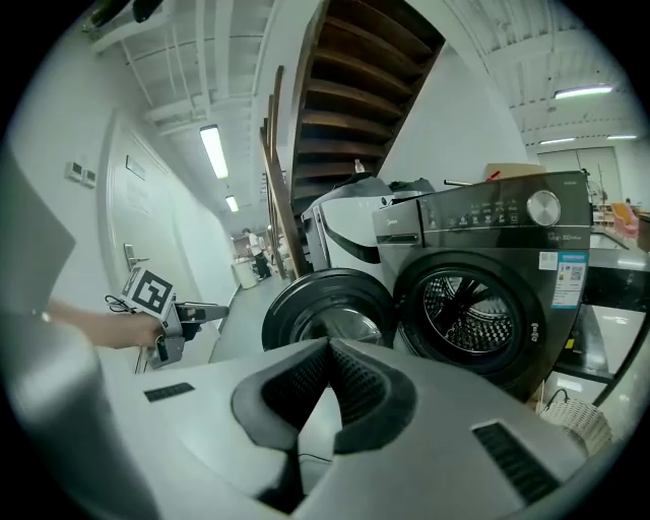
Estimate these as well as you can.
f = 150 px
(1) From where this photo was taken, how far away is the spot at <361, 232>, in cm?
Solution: 89.2 centimeters
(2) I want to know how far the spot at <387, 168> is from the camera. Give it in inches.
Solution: 73.7 inches
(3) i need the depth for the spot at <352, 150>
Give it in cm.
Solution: 161.6 centimeters
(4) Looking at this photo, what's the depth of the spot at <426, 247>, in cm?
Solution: 41.2 centimeters
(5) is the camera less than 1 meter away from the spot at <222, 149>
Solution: no
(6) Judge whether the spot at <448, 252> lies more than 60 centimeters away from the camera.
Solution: no
